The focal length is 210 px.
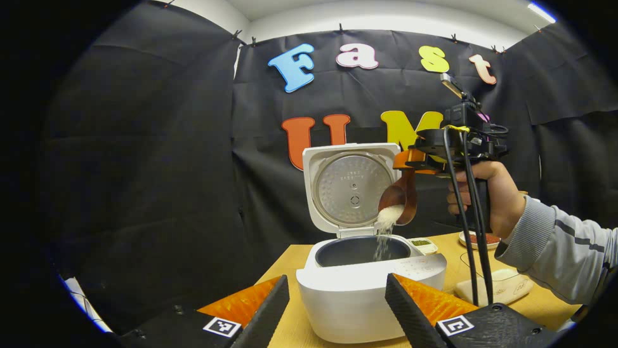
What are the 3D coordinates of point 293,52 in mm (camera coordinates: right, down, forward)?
(-116, -741, 907)

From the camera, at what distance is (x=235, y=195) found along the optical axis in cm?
90.8

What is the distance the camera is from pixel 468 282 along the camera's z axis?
289mm

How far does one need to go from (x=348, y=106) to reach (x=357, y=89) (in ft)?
0.368

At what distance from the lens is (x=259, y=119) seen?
92.1cm

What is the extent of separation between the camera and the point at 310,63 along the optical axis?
89.4 centimetres

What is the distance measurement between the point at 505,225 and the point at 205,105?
3.369 feet

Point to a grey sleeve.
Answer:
(563, 250)

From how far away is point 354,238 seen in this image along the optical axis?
445 mm

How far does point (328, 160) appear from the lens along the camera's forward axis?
436mm

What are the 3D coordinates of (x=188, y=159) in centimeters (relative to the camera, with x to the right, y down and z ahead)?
(-47.8, -7.3, 69.4)

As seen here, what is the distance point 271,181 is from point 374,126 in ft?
1.775

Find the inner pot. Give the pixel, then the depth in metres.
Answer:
(360, 251), 0.442 metres

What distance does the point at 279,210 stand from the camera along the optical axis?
910 mm

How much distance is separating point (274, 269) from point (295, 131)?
65.3 centimetres

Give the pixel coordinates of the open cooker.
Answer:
(356, 287)

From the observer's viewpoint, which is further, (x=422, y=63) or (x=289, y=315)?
(x=422, y=63)

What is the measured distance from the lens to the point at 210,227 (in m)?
0.748

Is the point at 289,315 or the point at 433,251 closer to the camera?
the point at 289,315

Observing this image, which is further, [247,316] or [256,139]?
[256,139]
